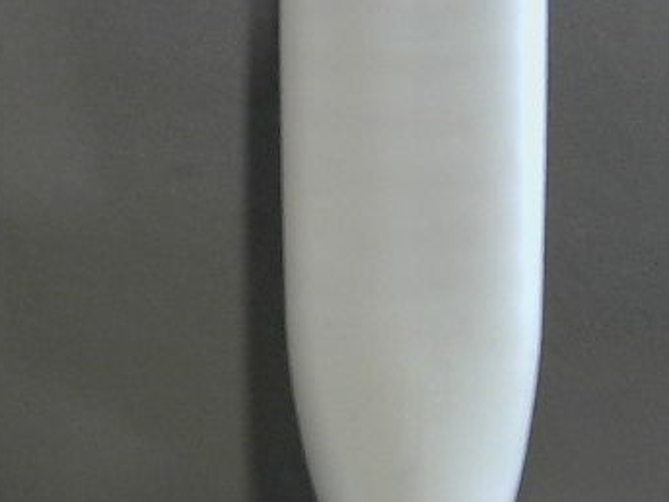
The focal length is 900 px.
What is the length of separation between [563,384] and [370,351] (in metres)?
0.114

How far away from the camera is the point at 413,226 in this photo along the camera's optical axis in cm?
11.9

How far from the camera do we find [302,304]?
126 mm

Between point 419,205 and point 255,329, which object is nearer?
point 419,205

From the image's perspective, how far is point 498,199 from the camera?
0.121 m

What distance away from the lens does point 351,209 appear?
121mm

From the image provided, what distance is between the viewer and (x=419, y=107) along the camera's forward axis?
12.0 centimetres

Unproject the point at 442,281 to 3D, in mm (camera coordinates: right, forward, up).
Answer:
(14, 120, -4)

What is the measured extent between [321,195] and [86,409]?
4.81 inches

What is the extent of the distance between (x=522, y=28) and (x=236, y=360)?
0.402ft

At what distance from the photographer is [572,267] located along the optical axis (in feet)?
0.716

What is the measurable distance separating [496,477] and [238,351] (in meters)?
0.107

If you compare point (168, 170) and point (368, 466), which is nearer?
point (368, 466)

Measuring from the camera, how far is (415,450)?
120 millimetres

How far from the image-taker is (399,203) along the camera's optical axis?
0.393 ft

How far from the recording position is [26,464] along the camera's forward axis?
0.727ft

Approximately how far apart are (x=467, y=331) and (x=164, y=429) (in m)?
0.122

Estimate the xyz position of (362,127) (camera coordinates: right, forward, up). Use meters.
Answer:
(0.004, 0.121, 0.017)

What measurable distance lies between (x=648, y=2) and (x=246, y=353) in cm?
12.8

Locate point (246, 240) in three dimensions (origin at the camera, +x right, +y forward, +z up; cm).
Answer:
(-2.1, 21.7, 0.3)
